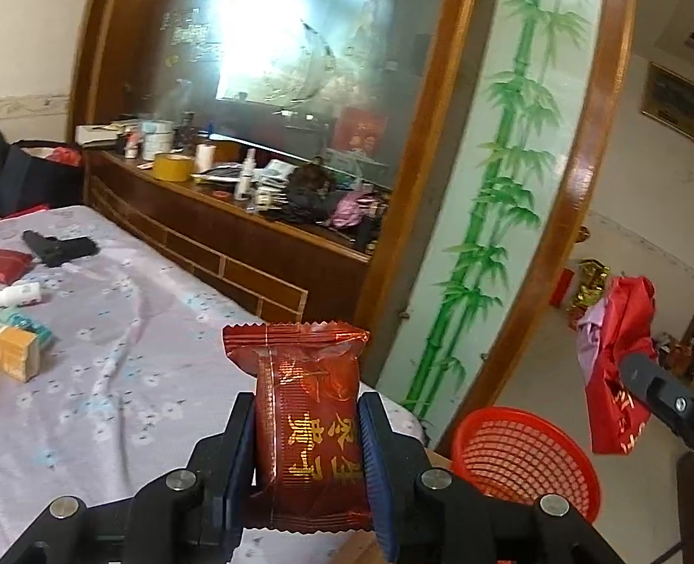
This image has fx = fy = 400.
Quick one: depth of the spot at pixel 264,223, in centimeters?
Its depth is about 74 centimeters.
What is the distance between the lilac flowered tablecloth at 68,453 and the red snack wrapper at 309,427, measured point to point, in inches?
Roughly 13 inches in a straight line.
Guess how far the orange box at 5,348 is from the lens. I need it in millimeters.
Somewhere near 307 millimeters.
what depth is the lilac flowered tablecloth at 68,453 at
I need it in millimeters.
Estimated at 272 millimeters.
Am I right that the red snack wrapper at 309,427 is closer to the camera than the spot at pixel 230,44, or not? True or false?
True.
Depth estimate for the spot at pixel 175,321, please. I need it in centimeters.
Approximately 51 centimeters.
